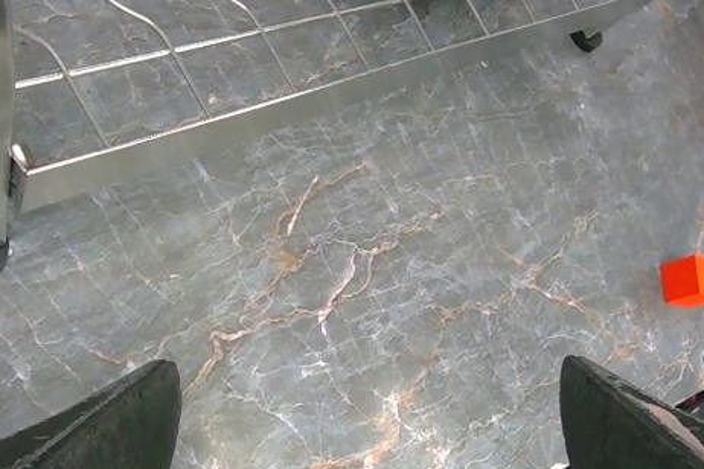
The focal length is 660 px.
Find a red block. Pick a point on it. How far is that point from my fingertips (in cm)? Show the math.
Where the fingertips would meet: pixel (367, 376), depth ≈ 14.9 cm
Red block: pixel (691, 273), depth ≈ 39.7 cm
Forward = object depth - fingertip depth = 39.7 - 14.9 = 24.8 cm
Right of the fingertips ≈ 19.3 cm
Down from the fingertips ≈ -3.1 cm
Total distance = sqrt(forward^2 + right^2 + down^2) = sqrt(24.8^2 + 19.3^2 + (-3.1)^2) = 31.6 cm
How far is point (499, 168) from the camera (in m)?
0.36
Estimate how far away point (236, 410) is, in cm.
25.7
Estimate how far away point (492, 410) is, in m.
0.32
